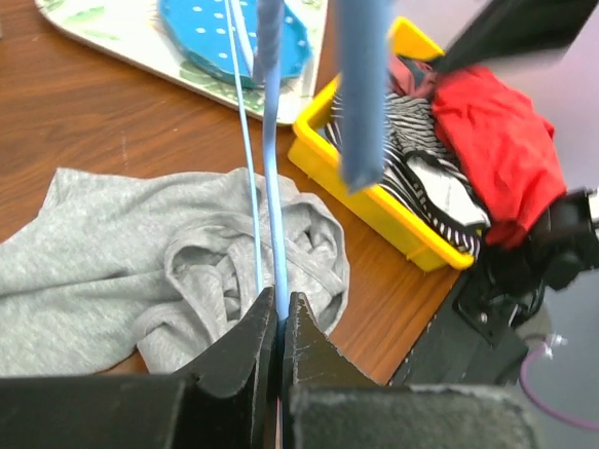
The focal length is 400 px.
Between point [69, 162] and point [502, 180], how far is it? Answer in cm. Round it.
Answer:
approx. 45 centimetres
Tell me how far into the scene point [423, 120] sits, measured from the camera. Answer in cm. Round it.
Answer:
approx. 55 centimetres
What's the 3D distance point [2, 111] to point [289, 134]? Answer in cm. Round it.
Answer:
approx. 28 centimetres
distance from point [423, 120] to point [35, 210]? Answer in cm. Round it.
Answer:
approx. 46 centimetres
What depth would a depth sensor at the camera report for point [35, 210]? Answer in cm. Round it.
Answer:
approx. 32 centimetres
how far past point [237, 277] is point [502, 180], depth-wise
Answer in cm. Round it.
Answer:
approx. 15 centimetres
Can you tell how far point [289, 134] is from the camera? Answer in cm. Round it.
Answer:
approx. 49 centimetres
